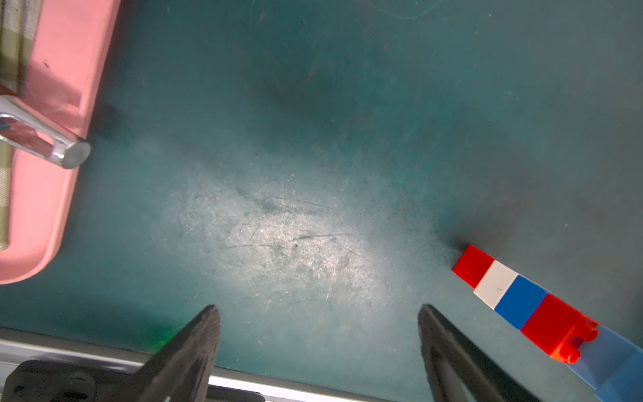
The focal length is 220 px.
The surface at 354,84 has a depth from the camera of 16 centimetres.
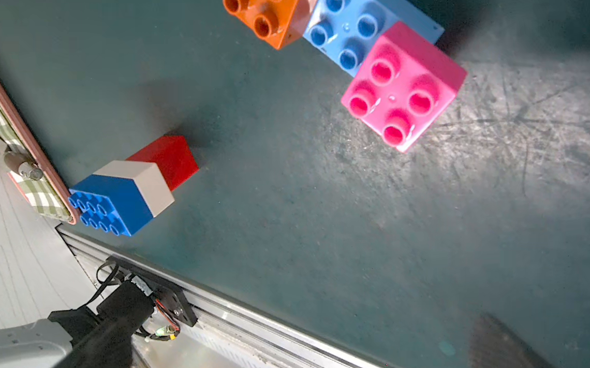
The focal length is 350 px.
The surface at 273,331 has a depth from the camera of 38 centimetres.
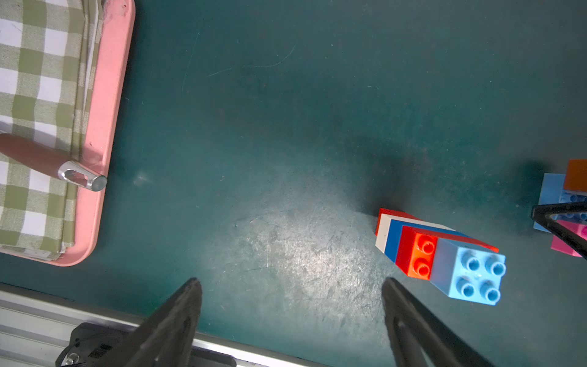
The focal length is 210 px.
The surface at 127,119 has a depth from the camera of 24 centimetres.
